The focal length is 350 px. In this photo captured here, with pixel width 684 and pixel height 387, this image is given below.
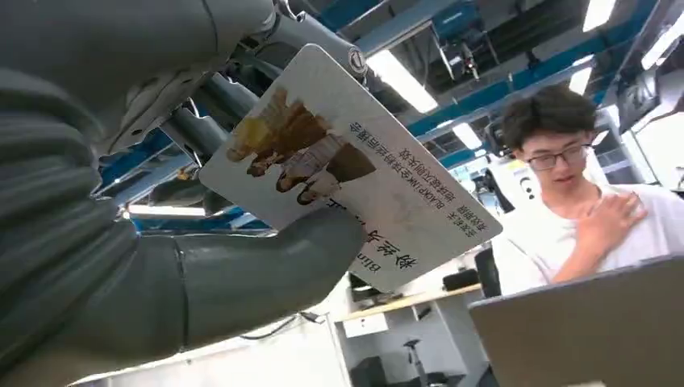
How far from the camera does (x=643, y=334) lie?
23.9 cm

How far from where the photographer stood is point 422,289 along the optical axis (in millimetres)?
2996

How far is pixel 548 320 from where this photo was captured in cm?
26.7

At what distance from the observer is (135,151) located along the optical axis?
9.656 ft

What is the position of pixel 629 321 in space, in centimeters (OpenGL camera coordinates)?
(20.0, -9.0, -24.3)

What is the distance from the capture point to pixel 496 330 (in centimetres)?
28.4

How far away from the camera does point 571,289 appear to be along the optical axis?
0.851ft

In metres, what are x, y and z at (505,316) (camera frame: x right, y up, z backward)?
(0.129, -0.099, -0.281)

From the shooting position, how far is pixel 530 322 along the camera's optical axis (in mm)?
273

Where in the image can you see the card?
(356,169)

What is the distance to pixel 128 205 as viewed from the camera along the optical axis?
3282mm
